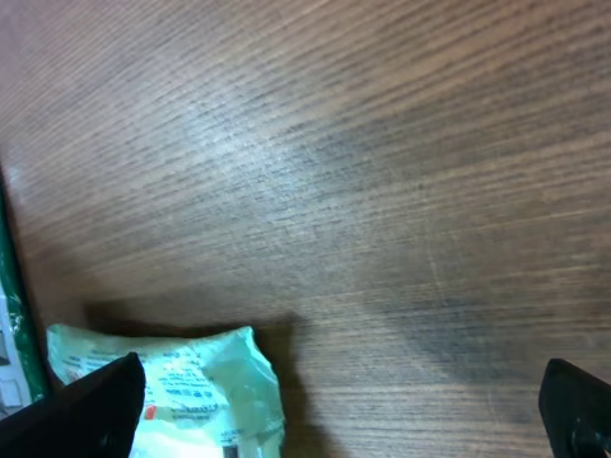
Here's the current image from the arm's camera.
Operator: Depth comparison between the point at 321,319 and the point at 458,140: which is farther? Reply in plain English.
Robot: Looks like the point at 321,319.
